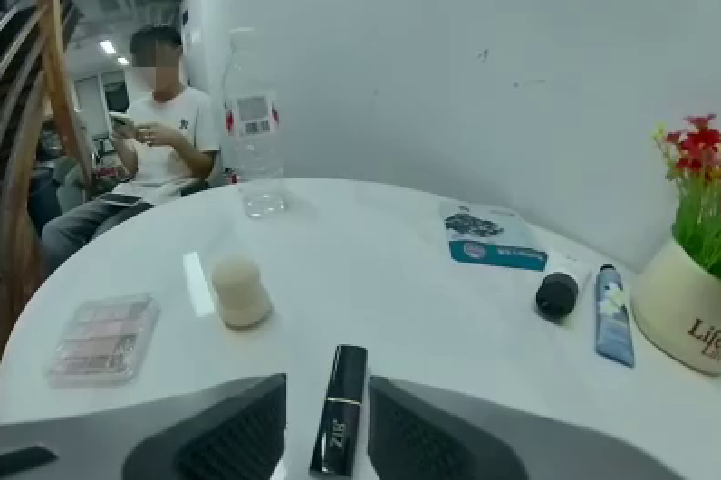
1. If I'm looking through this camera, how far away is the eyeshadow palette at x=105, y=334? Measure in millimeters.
Around 181 millimeters.
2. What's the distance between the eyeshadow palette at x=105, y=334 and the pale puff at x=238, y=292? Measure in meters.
Estimated: 0.126 meters.
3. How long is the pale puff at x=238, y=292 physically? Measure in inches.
2.2 inches end to end.
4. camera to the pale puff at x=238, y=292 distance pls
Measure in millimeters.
The depth is 182 millimeters.
